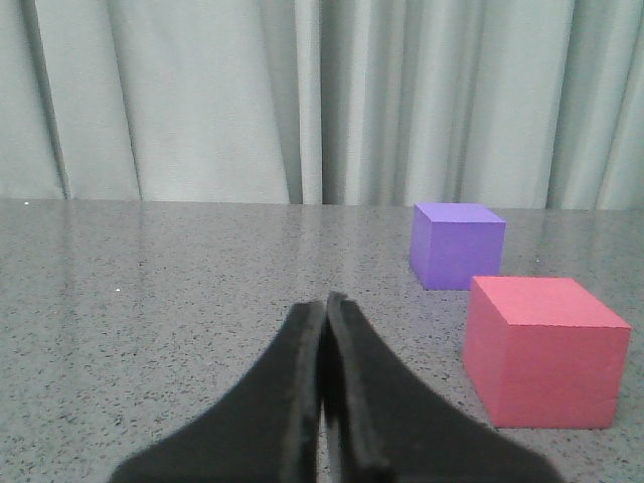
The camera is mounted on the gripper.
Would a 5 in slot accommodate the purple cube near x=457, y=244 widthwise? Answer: Yes.
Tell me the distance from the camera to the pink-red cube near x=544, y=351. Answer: Approximately 9.5 in.
